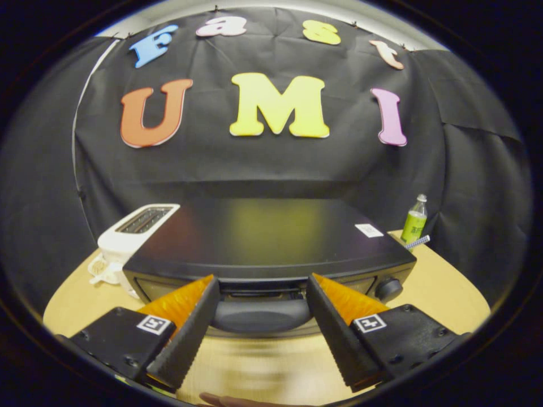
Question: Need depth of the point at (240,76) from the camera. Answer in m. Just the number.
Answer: 0.470

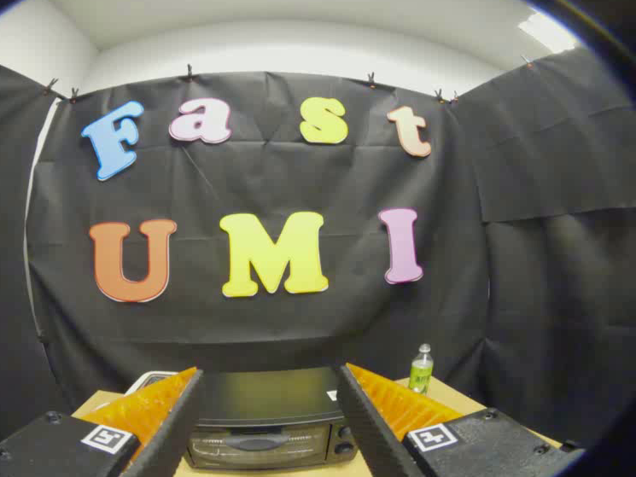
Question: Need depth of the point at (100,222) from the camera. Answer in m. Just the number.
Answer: 0.681

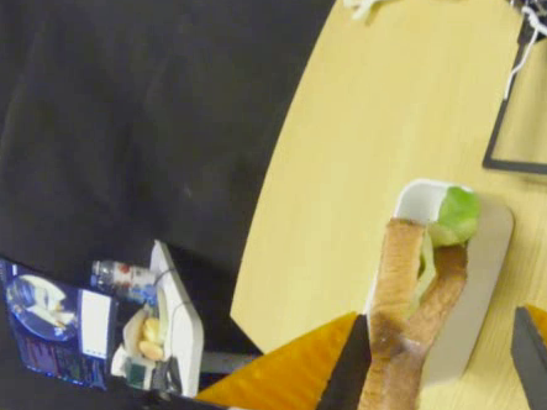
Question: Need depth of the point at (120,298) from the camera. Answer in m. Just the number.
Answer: 0.939

